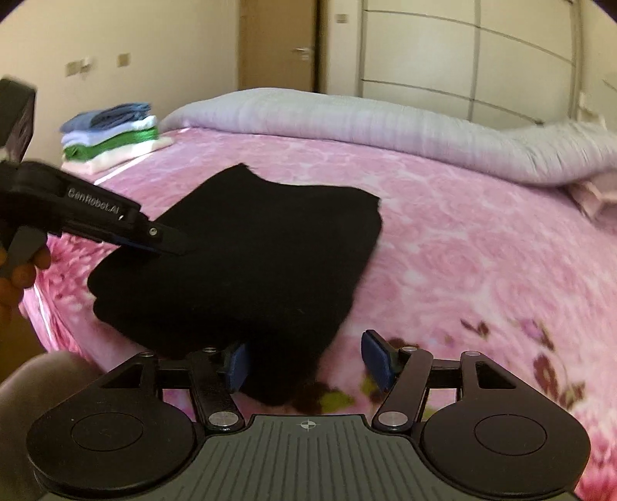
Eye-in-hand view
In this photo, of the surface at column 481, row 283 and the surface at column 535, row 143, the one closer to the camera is the surface at column 481, row 283.
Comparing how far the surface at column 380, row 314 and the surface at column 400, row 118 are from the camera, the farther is the surface at column 400, row 118.
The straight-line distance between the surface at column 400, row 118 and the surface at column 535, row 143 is 0.485 meters.
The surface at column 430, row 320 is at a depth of 0.229 meters.
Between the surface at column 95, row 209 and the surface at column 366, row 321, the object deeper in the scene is the surface at column 366, row 321.
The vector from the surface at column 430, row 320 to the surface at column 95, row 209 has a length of 0.255 meters.
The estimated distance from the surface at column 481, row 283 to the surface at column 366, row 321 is 0.154 meters.
